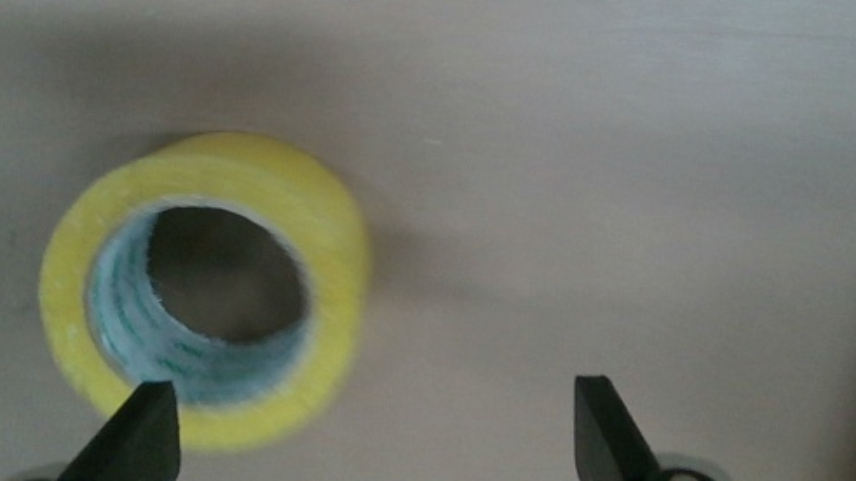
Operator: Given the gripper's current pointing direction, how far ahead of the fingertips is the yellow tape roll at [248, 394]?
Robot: 0.07 m
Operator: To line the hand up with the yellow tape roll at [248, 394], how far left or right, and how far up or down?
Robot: 0.05 m left, 0.04 m down
